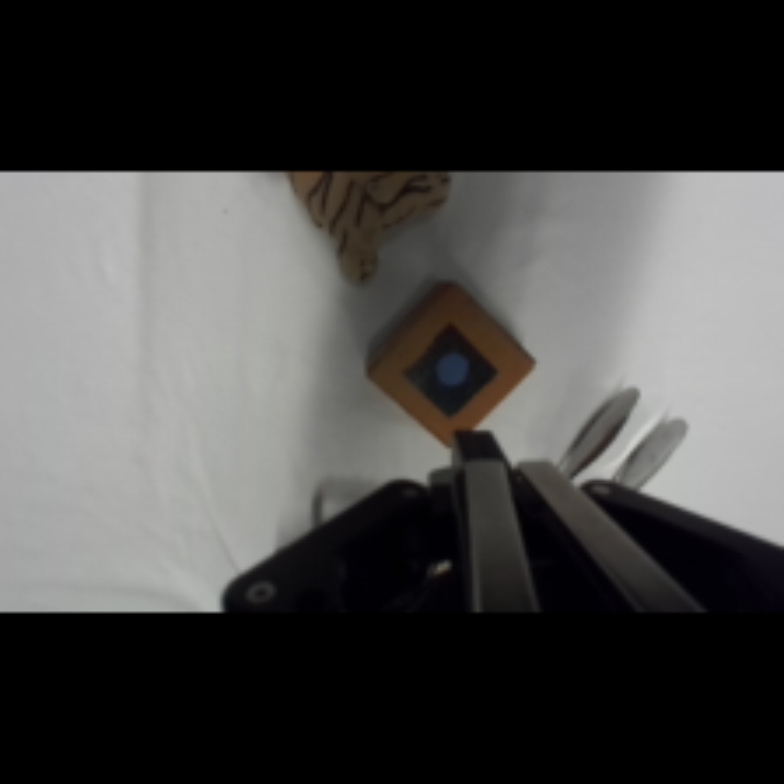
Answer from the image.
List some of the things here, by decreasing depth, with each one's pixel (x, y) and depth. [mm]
- silver metal spoon: [663, 442], 379 mm
- silver metal spoon: [607, 425], 369 mm
- orange wooden box: [449, 362], 304 mm
- tiger plush toy: [358, 211], 238 mm

